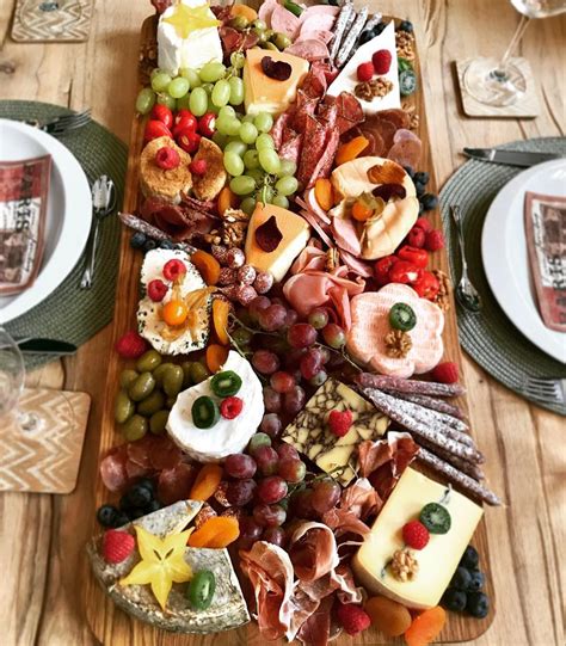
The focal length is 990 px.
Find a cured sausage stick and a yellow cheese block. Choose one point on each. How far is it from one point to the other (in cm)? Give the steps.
Cured sausage stick: at (420, 426), depth ≈ 90.2 cm
Yellow cheese block: at (428, 557), depth ≈ 84.6 cm
Gap in the image plane ≈ 10.5 cm
Depth gap = 90.2 - 84.6 = 5.6 cm
Distance = sqrt(gap in the image plane^2 + depth gap^2) = sqrt(10.5^2 + 5.6^2) = 11.9 cm
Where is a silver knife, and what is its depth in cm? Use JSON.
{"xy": [509, 157], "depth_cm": 110.9}
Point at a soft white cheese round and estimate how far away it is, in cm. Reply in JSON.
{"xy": [223, 428], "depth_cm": 86.5}
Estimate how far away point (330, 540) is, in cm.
83.6
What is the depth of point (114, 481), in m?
0.876
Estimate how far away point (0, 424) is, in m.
0.922
